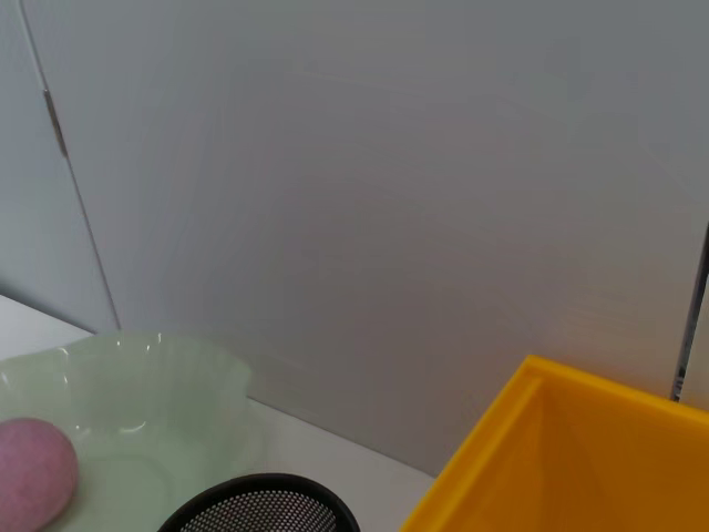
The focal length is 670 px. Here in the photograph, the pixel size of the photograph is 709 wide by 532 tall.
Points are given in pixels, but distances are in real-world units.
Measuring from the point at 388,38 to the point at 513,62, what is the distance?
5.5 centimetres

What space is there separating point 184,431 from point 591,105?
330mm

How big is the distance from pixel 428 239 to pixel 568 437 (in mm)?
115

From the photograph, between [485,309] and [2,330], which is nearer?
[485,309]

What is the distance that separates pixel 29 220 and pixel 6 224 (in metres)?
0.046

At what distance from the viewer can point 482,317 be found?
34.0 centimetres

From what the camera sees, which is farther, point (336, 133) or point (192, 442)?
point (192, 442)

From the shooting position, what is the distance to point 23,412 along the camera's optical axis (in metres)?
0.443

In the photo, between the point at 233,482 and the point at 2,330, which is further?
the point at 2,330

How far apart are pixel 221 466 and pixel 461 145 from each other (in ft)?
0.822

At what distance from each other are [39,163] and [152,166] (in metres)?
0.131

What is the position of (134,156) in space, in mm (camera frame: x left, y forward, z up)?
(143, 425, 70)

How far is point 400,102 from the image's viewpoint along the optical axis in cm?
30.1

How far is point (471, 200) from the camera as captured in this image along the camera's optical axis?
311 millimetres

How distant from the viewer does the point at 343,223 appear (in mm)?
355

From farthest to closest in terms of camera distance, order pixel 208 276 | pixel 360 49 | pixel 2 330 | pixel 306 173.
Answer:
pixel 2 330, pixel 208 276, pixel 306 173, pixel 360 49

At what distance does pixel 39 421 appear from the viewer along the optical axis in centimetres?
39.8

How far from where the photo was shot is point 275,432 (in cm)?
45.5

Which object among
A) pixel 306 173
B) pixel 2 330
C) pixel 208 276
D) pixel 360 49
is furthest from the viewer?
pixel 2 330

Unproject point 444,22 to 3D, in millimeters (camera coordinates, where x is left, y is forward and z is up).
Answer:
(-34, 274, 99)

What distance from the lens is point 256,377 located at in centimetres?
47.0

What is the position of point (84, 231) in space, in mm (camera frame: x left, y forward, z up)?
(207, 504, 27)

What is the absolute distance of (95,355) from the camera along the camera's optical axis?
46.1 centimetres
